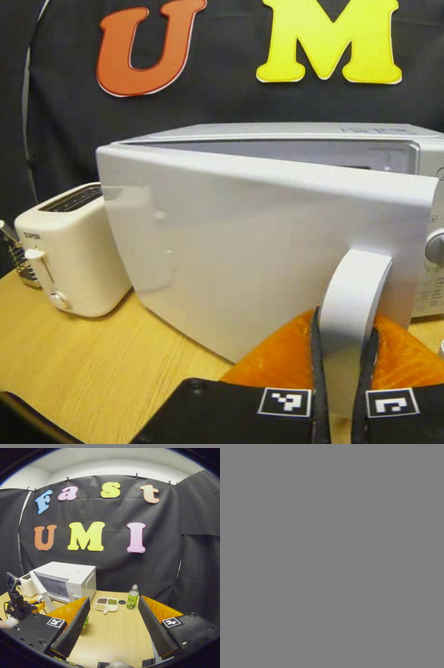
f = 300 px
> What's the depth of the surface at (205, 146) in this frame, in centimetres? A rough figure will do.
roughly 27 cm
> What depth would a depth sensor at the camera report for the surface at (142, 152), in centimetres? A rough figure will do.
roughly 22 cm
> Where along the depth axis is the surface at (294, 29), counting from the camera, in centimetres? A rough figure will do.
roughly 52 cm
